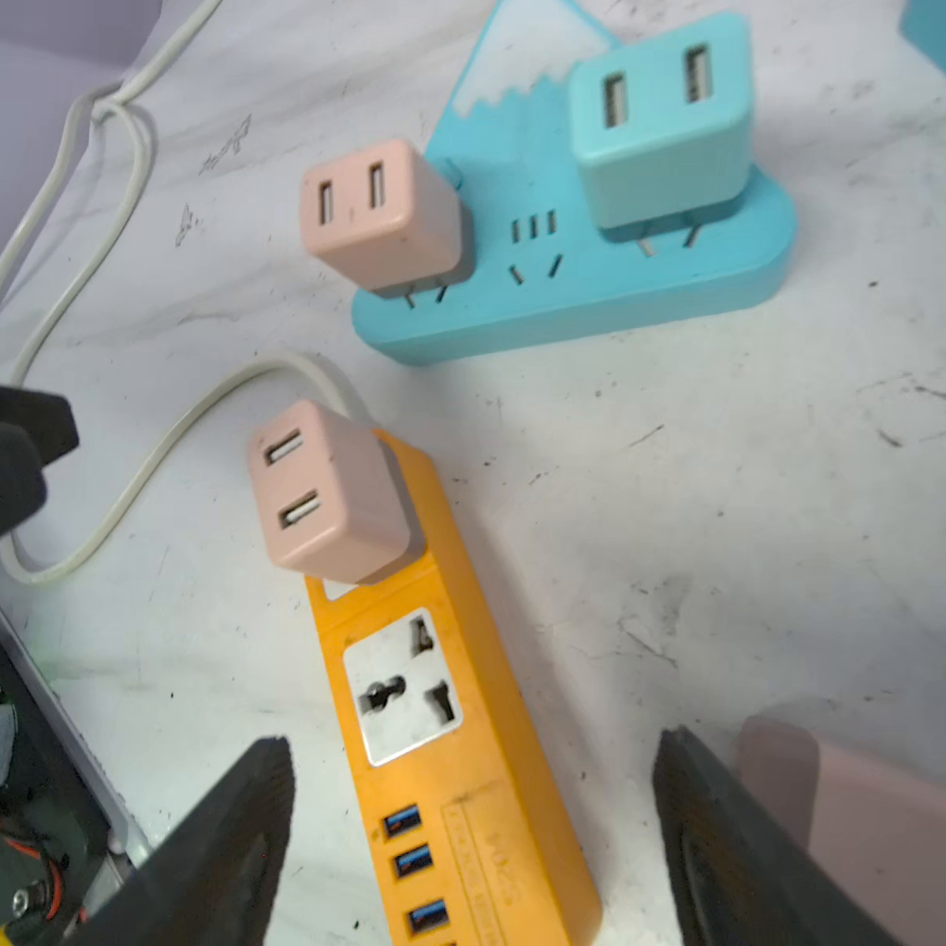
Q: After a vertical flip of this frame, where would the teal charger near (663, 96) appear: left or right?
a. left b. right
A: b
Q: Measuring in pixels up from the bottom edge of the photo, is the orange socket strip at a lesser height than the teal charger?
a. no b. yes
A: b
Q: If the gripper were lined up over the orange socket strip but meant to reach the teal charger, which way should it shift in the image, right or left?
a. left b. right
A: b
